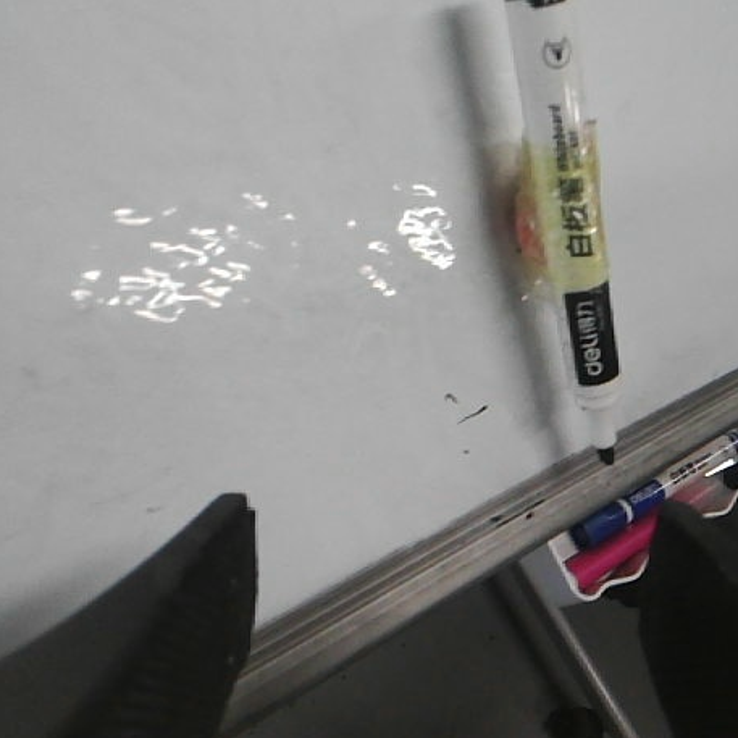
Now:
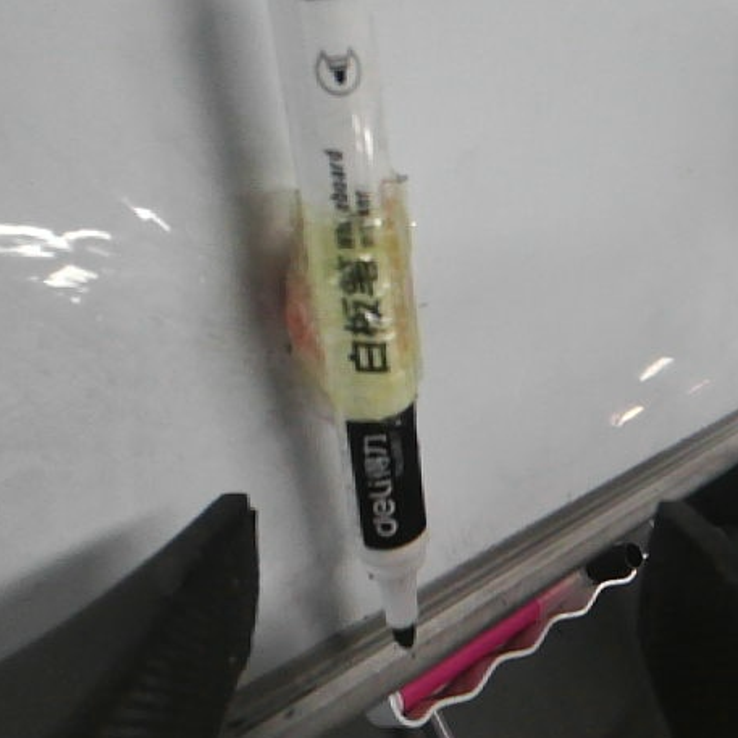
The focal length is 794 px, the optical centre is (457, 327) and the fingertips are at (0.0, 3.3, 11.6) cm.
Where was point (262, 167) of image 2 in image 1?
[492, 128]
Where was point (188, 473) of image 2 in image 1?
[460, 340]
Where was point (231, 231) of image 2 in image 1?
[478, 173]
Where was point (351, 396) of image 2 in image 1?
[568, 275]
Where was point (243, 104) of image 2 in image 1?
[479, 86]
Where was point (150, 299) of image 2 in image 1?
[433, 222]
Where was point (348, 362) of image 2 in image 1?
[565, 251]
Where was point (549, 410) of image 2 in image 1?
[696, 303]
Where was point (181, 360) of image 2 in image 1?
[451, 264]
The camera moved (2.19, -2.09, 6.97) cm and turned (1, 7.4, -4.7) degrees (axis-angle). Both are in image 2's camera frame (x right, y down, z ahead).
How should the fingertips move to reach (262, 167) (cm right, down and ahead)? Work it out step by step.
In image 1: (492, 128)
Lens distortion: small
Without the rotation = (492, 128) rotated by (-1, -7.4, 4.7) degrees = (405, 142)
Parallax in x = 405 - 262 = 143 px
Pixels from centre = 405 - 457 = -52 px
Depth = (focal length * move right - pixels from centre * move ahead) / parallax = (794 * 2.19 - (-52) * 6.97) / 143 = (1738.86 - (-362.44)) / 143 = 2101.3 / 143 = 14.7 cm
Right of the camera = (x - centre x) * depth / focal length = (262 - 457) * 14.7 / 794 = -3.6 cm
Down from the camera = (y - centre y) * depth / focal length = (167 - 327) * 14.7 / 794 = -3.0 cm
Offset = (right, down, depth) - fingertips = (-3.6, -3.0, 14.7) - (0.0, 3.3, 11.6) = (-3.6, -6.3, 3.1) cm
Would the fingertips close on that exact spot? no
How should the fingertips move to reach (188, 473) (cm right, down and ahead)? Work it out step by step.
In image 1: (460, 340)
Lens distortion: small
Without the rotation = (460, 340) rotated by (-1, -7.4, 4.7) degrees = (355, 350)
Parallax in x = 355 - 188 = 167 px
Pixels from centre = 355 - 457 = -102 px
Depth = (focal length * move right - pixels from centre * move ahead) / parallax = (794 * 2.19 - (-102) * 6.97) / 167 = (1738.86 - (-710.94)) / 167 = 2449.8 / 167 = 14.7 cm
Right of the camera = (x - centre x) * depth / focal length = (188 - 457) * 14.7 / 794 = -5.0 cm
Down from the camera = (y - centre y) * depth / focal length = (473 - 327) * 14.7 / 794 = 2.7 cm
Offset = (right, down, depth) - fingertips = (-5.0, 2.7, 14.7) - (0.0, 3.3, 11.6) = (-5.0, -0.6, 3.1) cm
Would the fingertips close on that exact spot? no
